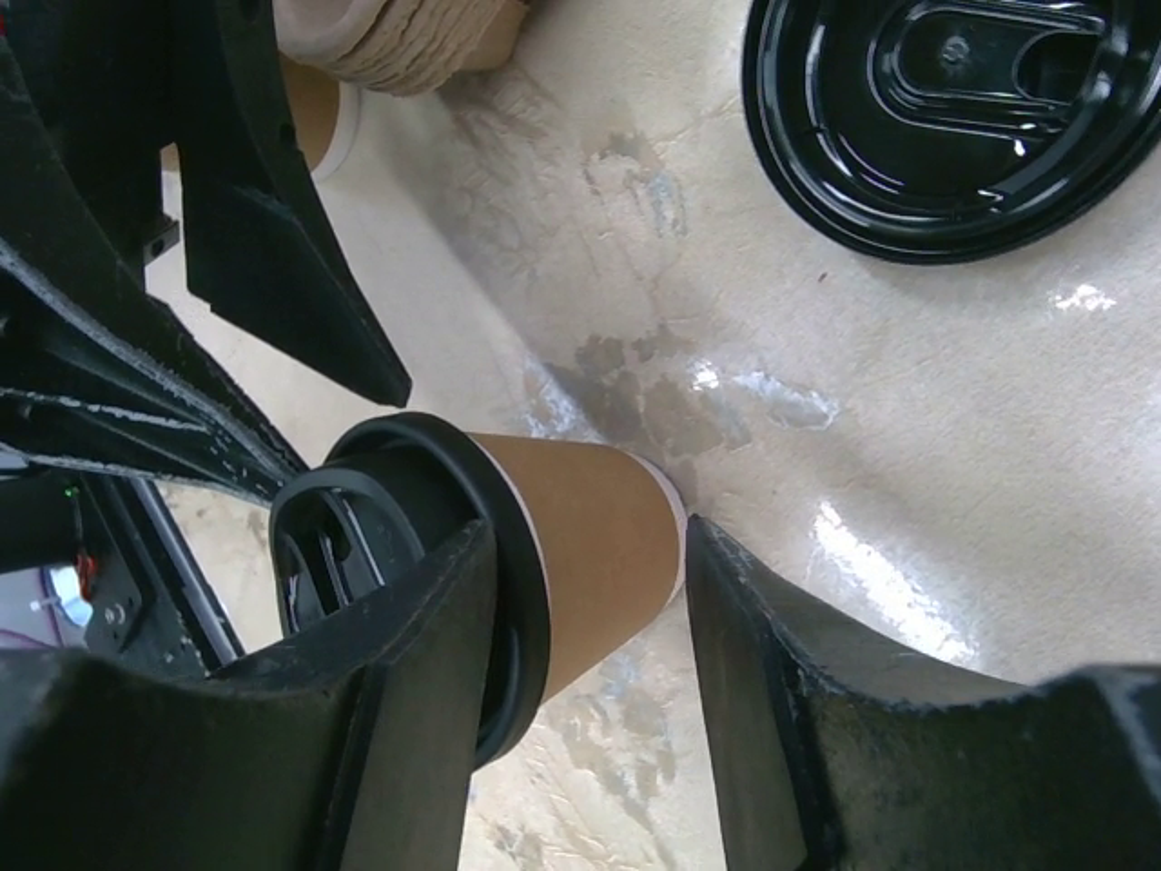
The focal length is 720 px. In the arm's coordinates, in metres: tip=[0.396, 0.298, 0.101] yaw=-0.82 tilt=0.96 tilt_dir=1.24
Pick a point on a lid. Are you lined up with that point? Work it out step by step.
Lid: at (933, 131)
Spot straight below the gripper: (748, 487)
Gap right in the image ~ 0.055 m
Gap up in the image ~ 0.090 m
Image right, in the arm's axes = (cos(yaw), sin(yaw)) = (cos(-0.82), sin(-0.82)) = (0.682, -0.731)
Image up, in the arm's axes = (-sin(yaw), cos(yaw)) = (0.731, 0.682)
Move = gap right * image right + gap up * image up = 0.055 * (0.682, -0.731) + 0.090 * (0.731, 0.682) = (0.103, 0.021) m
Goal = tip + move = (0.396, 0.298) + (0.103, 0.021) = (0.499, 0.319) m
Distance to move = sqrt(0.103**2 + 0.021**2) = 0.105 m
Lined up (within 0.02 m)? 0.105 >= 0.02, so no
